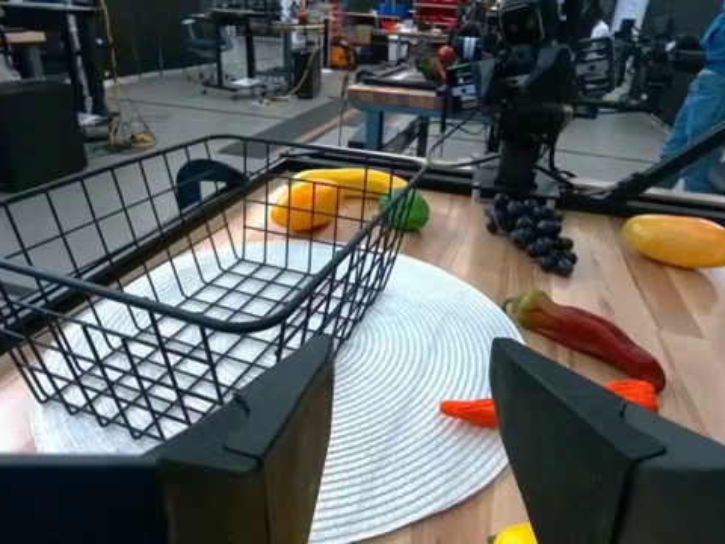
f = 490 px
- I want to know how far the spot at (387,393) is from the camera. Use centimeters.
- It's 34.4 cm away.
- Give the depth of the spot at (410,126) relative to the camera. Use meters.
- 2.747 m.
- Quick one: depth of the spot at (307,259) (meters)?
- About 0.518 m from the camera.
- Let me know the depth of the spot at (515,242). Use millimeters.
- The depth is 566 mm.
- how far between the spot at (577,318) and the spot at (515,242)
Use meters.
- Roughly 0.188 m in a straight line.
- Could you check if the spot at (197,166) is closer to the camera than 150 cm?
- Yes
